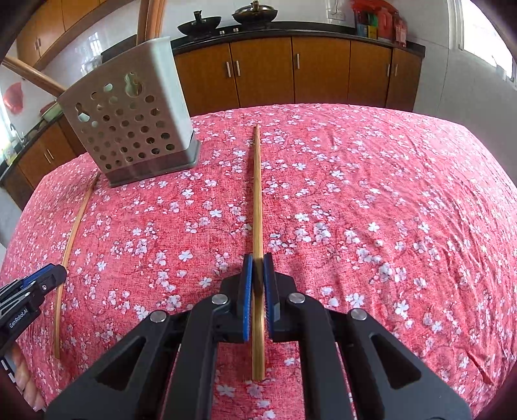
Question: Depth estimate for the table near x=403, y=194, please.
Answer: 16 cm.

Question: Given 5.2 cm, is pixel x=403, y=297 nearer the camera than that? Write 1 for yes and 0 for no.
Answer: 0

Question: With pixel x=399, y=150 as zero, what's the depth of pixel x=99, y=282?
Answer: -8 cm.

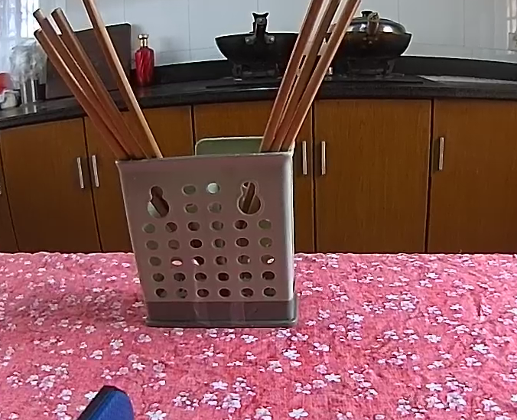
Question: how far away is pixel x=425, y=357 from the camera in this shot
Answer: 32 cm.

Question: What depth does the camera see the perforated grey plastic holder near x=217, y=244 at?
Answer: 37 cm.

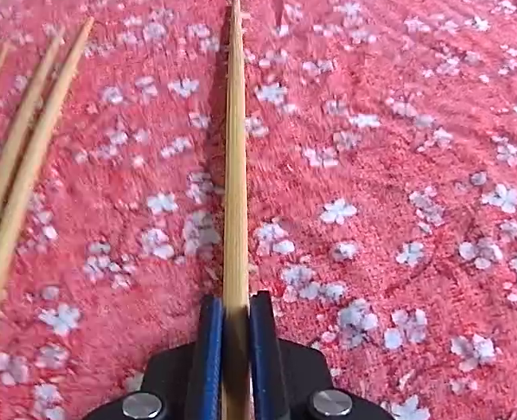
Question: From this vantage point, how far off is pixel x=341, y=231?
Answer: 15 cm.

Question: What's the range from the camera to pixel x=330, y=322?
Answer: 13 cm.

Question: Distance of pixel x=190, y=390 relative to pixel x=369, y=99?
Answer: 14 cm.

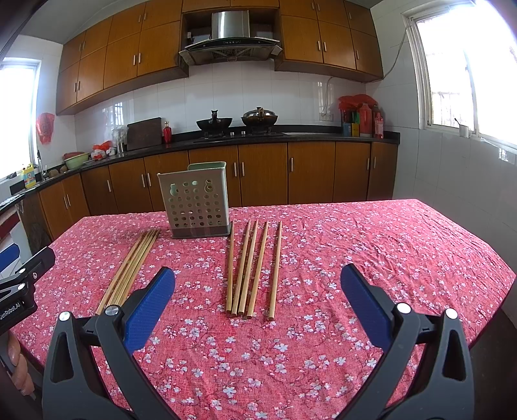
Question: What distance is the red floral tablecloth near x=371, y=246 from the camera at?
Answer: 35 cm.

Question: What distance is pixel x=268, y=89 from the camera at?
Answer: 179 cm.

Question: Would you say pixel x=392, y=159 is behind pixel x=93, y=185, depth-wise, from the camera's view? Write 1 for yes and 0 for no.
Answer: 1

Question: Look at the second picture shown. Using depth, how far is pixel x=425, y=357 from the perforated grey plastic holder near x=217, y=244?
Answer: 18 cm.

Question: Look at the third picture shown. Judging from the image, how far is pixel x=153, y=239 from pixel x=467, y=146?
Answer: 11 cm.

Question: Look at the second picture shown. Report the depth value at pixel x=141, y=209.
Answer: 36 cm.

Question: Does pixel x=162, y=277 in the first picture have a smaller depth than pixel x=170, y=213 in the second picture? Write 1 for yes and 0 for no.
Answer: 1

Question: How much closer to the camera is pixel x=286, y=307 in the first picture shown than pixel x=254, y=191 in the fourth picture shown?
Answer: 152 cm.

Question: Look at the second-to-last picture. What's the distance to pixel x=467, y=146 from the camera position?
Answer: 17 cm.

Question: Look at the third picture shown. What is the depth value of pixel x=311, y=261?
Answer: 15 cm.

